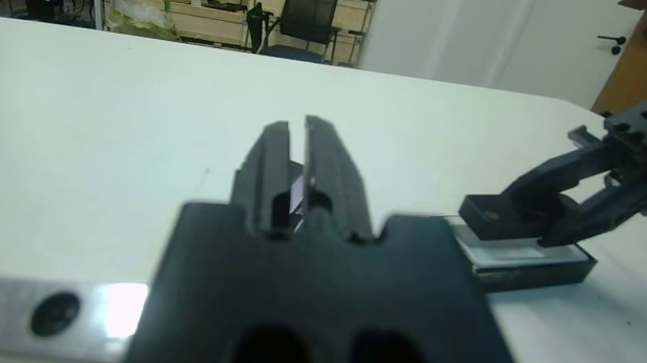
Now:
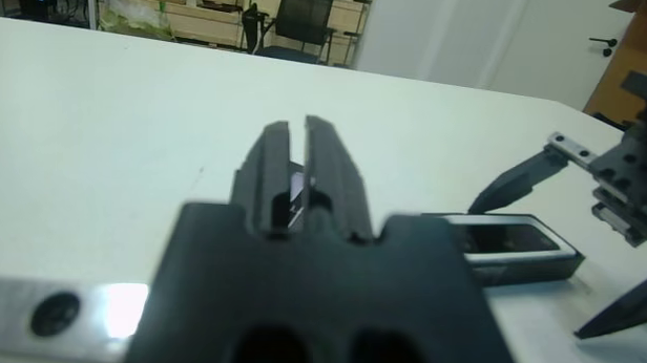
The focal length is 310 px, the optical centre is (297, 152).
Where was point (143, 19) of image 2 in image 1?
[148, 19]
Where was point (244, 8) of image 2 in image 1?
[248, 8]
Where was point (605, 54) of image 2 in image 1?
[614, 51]
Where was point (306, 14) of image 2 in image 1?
[310, 13]
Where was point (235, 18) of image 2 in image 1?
[240, 17]
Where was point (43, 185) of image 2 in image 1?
[46, 185]
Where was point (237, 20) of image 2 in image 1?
[242, 19]
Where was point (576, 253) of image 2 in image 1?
[588, 257]
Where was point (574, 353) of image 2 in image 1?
[581, 358]
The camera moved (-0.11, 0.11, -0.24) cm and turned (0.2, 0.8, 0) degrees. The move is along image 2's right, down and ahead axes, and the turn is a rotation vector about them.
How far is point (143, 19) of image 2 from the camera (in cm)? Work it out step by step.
Match in image 1: (148, 19)
Lens distortion: small
Corrected for the turn = (148, 19) rotated by (-0.2, -0.8, 0) degrees = (143, 19)
Parallax in x = 143 - 143 = 0 px, too small to triangulate
Depth ≈ 237.4 cm
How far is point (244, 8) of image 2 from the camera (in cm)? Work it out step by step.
Match in image 1: (248, 8)
Lens distortion: small
Corrected for the turn = (248, 8) rotated by (-0.2, -0.8, 0) degrees = (244, 9)
Parallax in y = 9 - 8 = 1 px, too small to triangulate
Depth ≈ 301.5 cm
